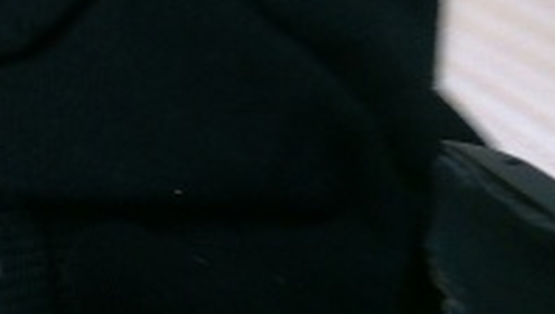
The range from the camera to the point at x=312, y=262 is 142 millimeters.
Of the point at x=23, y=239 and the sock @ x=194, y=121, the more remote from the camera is the sock @ x=194, y=121.
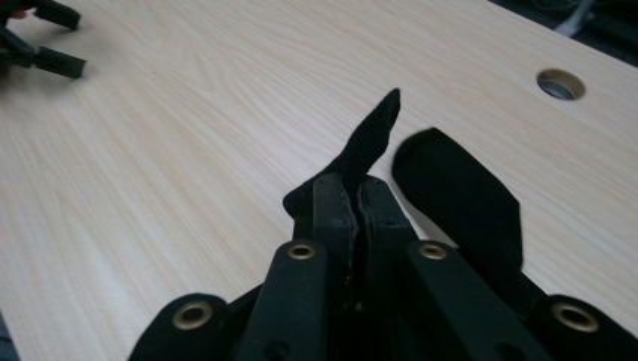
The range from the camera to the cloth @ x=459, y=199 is 280 millimeters.
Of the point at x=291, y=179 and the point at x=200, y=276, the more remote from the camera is the point at x=291, y=179.
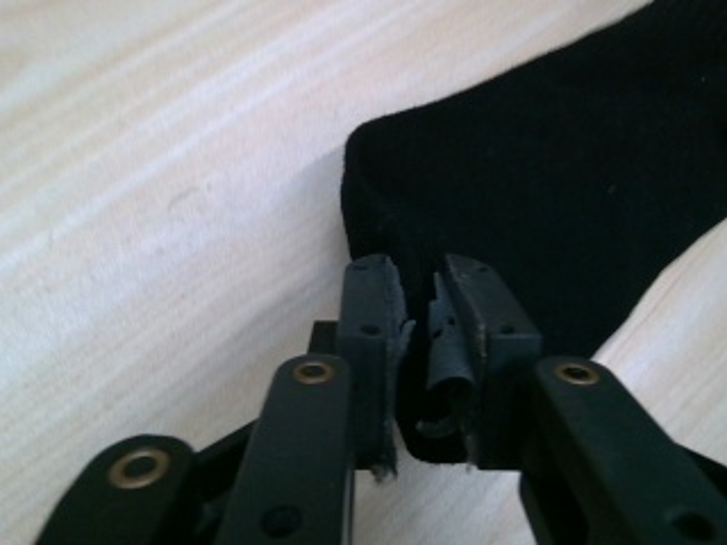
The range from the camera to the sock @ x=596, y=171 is 147 millimeters.
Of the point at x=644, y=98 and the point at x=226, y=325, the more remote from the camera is the point at x=644, y=98.
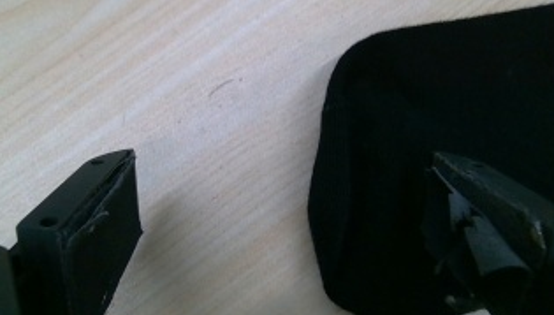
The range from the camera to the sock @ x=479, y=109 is 110 millimeters.
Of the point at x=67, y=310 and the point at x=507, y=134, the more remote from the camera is the point at x=507, y=134.
